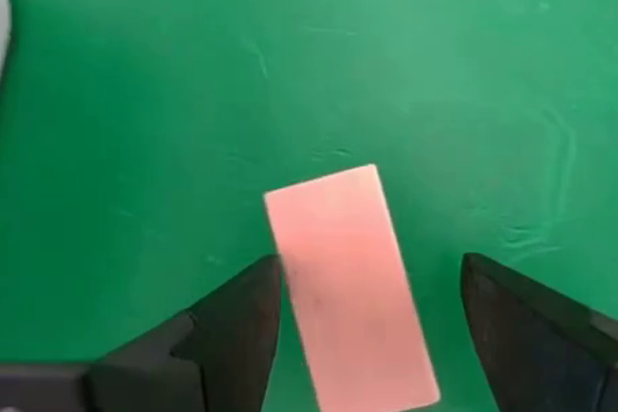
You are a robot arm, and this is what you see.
Up or down, and how much, to bring the fingers in line with the salmon pink bar @ <351, 295> in the wrist camera picture, in millimeters? No need to be exact. 6 mm down
How far does the salmon pink bar @ <351, 295> sit to either side of the jaws, in millimeters? No need to be exact. 4 mm to the left
